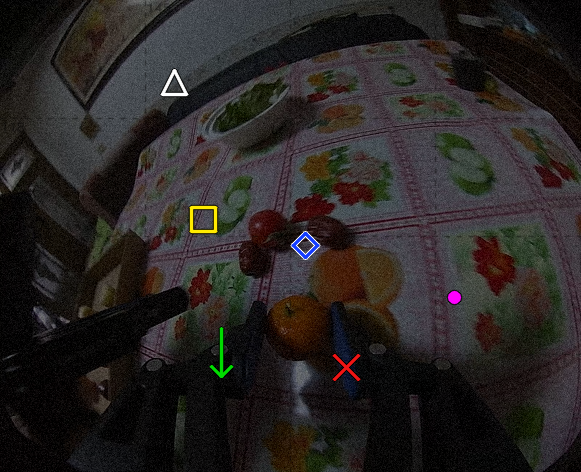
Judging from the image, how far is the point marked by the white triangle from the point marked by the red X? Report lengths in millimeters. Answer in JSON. {"result_mm": 2024}
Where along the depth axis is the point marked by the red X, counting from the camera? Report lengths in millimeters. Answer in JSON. {"result_mm": 75}
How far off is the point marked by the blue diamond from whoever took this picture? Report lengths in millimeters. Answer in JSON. {"result_mm": 177}
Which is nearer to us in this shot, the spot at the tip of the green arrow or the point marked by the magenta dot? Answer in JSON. {"result": "spot at the tip of the green arrow"}
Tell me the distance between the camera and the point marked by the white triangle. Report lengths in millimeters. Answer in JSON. {"result_mm": 1196}
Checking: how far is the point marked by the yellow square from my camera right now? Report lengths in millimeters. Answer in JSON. {"result_mm": 258}
